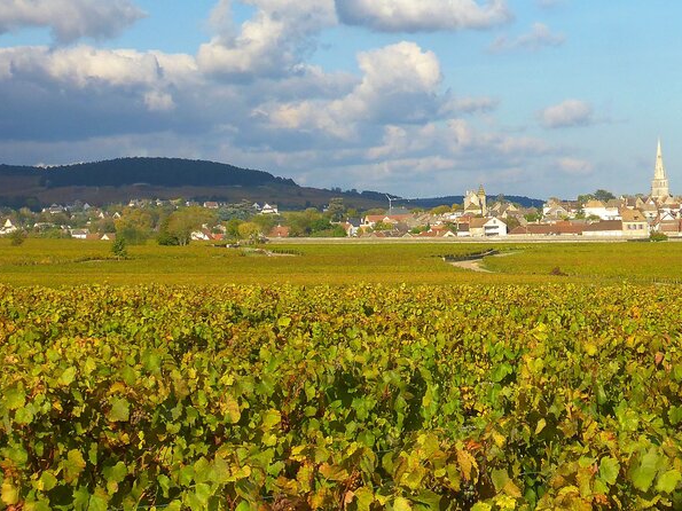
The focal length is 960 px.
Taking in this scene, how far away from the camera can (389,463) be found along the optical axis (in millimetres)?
6250

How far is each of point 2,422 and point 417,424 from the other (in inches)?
187

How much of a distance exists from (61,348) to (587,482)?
32.3 ft

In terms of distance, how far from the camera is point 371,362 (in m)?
11.3

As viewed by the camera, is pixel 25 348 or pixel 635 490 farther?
pixel 25 348

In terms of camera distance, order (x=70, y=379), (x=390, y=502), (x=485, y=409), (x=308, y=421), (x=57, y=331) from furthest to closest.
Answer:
(x=57, y=331) > (x=485, y=409) > (x=308, y=421) > (x=70, y=379) > (x=390, y=502)

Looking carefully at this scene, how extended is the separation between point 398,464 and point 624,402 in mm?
5266

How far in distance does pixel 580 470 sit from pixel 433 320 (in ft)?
46.1

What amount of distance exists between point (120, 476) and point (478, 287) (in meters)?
30.8

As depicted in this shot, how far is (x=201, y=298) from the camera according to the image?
88.0 ft

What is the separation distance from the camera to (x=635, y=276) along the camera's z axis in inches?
3024

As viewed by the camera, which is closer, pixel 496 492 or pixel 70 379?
pixel 496 492

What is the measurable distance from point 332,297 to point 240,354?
38.9ft

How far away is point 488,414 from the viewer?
35.4 ft

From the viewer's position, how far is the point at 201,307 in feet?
79.0

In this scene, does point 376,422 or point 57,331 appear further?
point 57,331

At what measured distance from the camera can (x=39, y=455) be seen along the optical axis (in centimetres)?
765

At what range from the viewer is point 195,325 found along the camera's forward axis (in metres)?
18.9

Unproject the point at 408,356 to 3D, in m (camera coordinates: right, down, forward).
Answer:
(0.98, 1.47, 13.94)

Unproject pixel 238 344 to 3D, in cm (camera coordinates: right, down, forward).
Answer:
(-180, 156, 1694)

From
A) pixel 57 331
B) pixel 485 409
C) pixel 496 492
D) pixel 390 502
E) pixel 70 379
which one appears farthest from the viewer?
pixel 57 331

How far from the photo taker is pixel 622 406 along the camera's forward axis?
1041 cm

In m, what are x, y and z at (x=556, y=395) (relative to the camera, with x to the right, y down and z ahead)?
(2.14, 1.40, 9.56)
